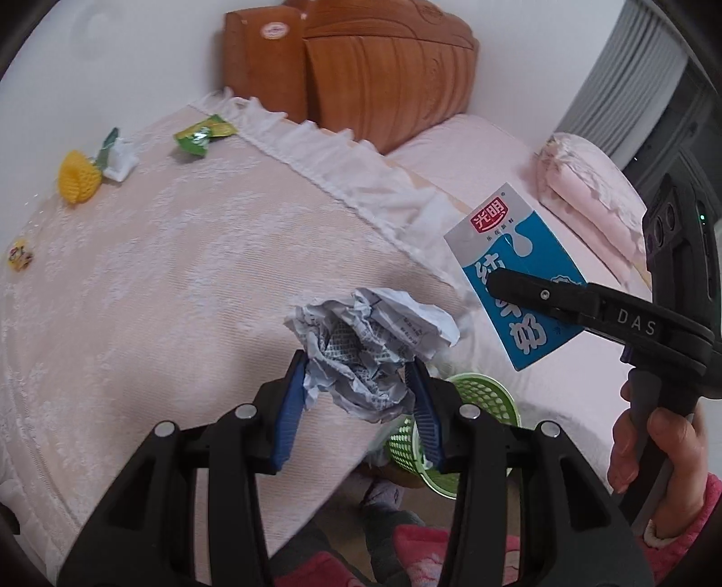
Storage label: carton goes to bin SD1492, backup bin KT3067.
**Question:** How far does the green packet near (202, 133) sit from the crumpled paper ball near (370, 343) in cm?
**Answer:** 36.9

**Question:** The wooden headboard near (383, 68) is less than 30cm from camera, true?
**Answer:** nope

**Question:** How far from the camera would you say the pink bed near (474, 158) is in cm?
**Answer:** 100.9

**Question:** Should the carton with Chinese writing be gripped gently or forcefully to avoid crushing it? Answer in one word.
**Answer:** Gently

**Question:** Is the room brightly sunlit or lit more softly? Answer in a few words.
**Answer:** Lit more softly

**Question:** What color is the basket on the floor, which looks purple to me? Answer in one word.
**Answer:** Green

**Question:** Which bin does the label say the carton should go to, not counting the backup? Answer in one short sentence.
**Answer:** The carton should go to bin SD1492.

